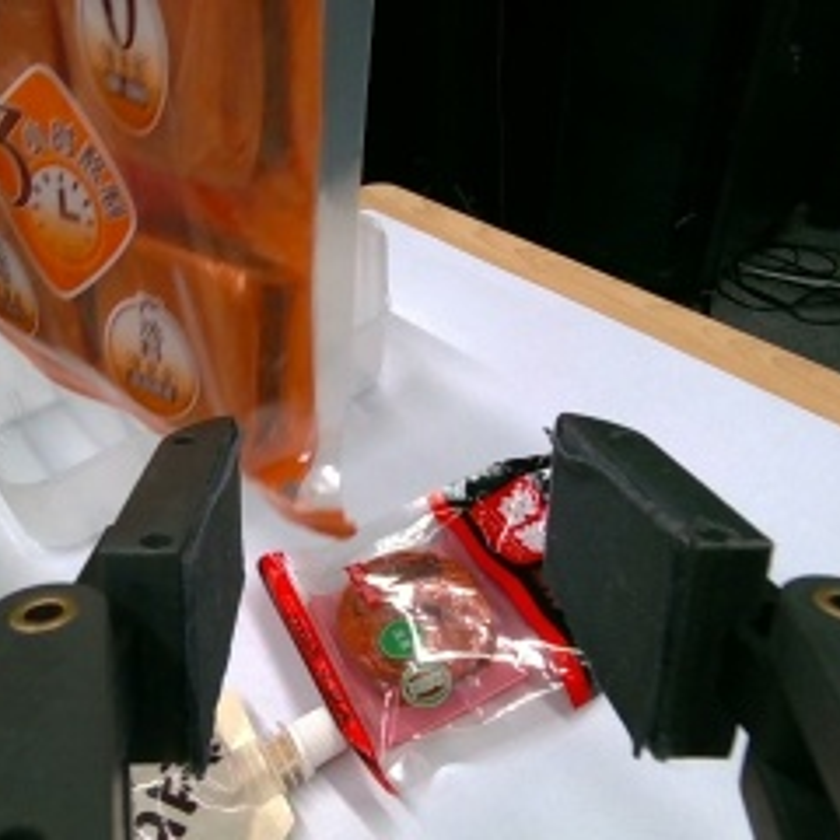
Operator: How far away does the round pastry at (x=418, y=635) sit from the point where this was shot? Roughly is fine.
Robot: ~29 cm
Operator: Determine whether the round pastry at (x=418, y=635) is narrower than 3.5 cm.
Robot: no
